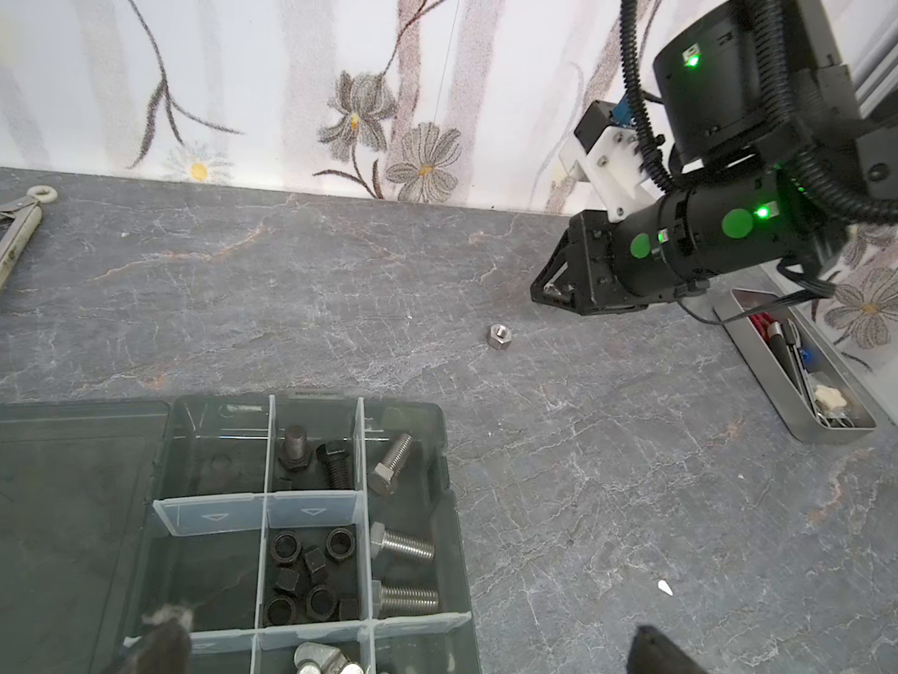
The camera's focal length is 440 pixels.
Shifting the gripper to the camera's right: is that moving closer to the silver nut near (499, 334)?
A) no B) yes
B) yes
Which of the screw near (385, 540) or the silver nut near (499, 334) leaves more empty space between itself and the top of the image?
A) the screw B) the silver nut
A) the screw
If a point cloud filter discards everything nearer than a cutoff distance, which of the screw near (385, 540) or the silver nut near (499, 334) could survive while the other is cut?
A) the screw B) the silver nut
B) the silver nut
